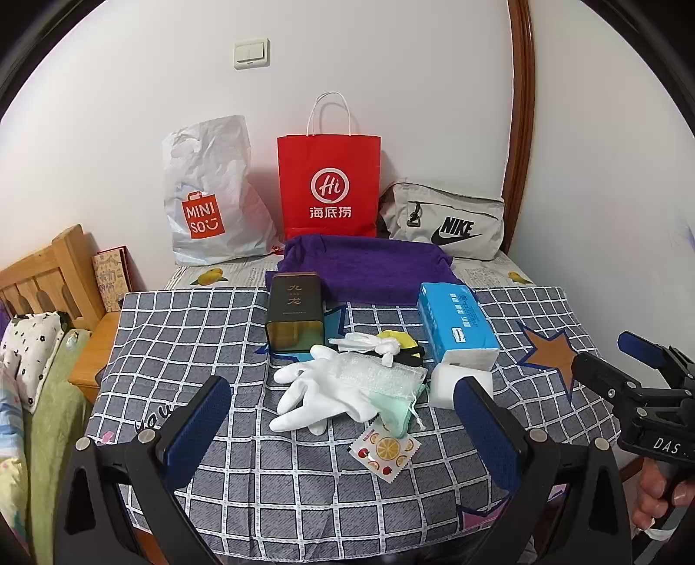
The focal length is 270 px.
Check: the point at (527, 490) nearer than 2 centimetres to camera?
No
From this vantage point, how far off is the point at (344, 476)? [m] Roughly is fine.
0.24
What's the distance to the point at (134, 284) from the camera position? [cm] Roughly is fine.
73
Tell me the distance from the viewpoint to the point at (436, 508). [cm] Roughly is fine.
20
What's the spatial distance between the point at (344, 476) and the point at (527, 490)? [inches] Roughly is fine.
9
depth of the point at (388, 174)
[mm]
680
